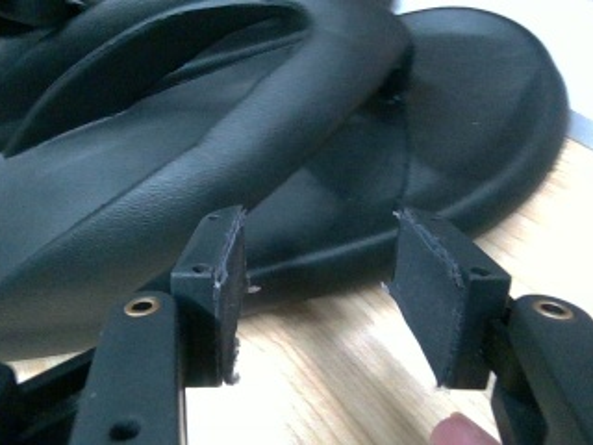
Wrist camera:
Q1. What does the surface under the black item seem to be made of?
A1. It seems to be made of light-coloured wood or a wood-look laminate.

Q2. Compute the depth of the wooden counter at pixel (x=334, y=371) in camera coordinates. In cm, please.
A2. Approximately 12.9 cm.

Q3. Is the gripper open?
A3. Yes, there is a gap between its two jaws.

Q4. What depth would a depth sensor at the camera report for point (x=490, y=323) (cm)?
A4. Maybe 7.3 cm.

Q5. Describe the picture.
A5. Two dark gripper jaws are held open in front of a large black item with a smooth, curved, leathery surface, resting on a light wood-grain surface.

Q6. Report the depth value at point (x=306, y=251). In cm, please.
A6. Around 11.9 cm.

